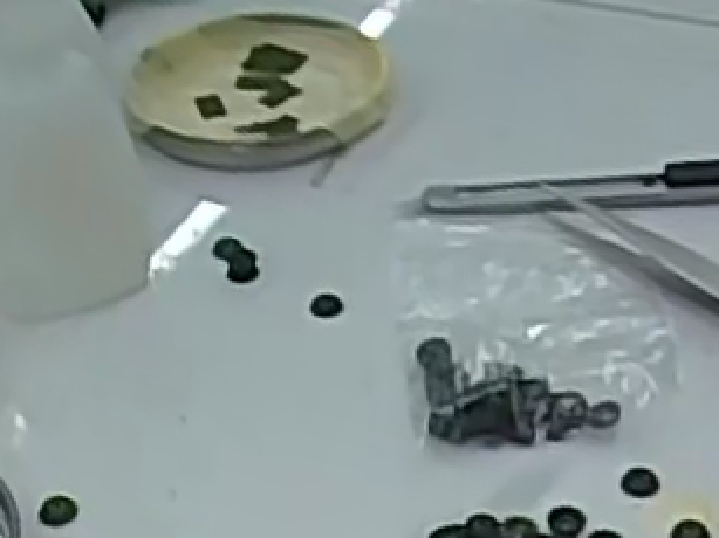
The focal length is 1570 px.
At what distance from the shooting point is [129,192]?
414mm

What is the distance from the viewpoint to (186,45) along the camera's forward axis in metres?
0.511

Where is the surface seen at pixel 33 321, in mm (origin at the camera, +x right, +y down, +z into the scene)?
(-83, 13, 399)

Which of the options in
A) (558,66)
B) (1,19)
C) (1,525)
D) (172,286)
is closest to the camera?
(1,525)

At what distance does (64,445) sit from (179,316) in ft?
0.194

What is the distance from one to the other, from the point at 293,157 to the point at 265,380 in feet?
0.304

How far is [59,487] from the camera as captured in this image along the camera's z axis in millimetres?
351

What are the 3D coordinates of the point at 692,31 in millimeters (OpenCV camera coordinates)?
(111, -79, 525)

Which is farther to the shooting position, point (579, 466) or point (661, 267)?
point (661, 267)

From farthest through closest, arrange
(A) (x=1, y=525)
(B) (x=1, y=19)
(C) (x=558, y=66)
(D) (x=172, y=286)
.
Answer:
(C) (x=558, y=66), (D) (x=172, y=286), (B) (x=1, y=19), (A) (x=1, y=525)

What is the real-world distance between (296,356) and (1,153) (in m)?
0.090

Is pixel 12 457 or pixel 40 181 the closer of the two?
pixel 12 457

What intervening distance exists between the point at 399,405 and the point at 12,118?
11.9 centimetres

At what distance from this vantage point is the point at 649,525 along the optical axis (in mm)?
338

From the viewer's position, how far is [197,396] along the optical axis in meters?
0.379

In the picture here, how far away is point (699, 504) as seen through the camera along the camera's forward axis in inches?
13.33

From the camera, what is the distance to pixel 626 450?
13.89 inches

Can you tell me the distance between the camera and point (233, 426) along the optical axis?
0.374 metres

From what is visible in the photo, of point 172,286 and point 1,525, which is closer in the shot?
point 1,525

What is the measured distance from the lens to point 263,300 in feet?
1.348

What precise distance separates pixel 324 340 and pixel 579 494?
0.272 ft

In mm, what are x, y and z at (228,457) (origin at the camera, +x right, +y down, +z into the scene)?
(-31, 44, 366)
